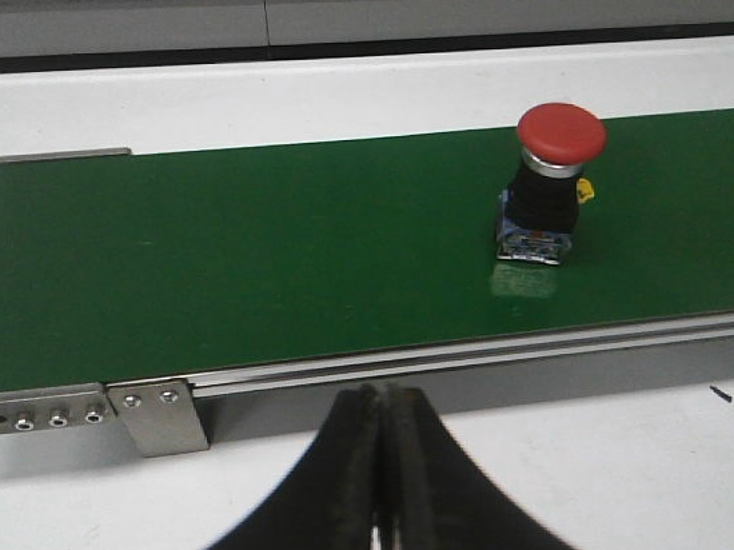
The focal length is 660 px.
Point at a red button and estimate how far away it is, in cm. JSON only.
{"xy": [559, 132], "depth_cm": 29.5}
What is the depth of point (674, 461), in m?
0.353
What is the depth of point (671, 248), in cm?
34.8
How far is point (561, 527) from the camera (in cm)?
32.9
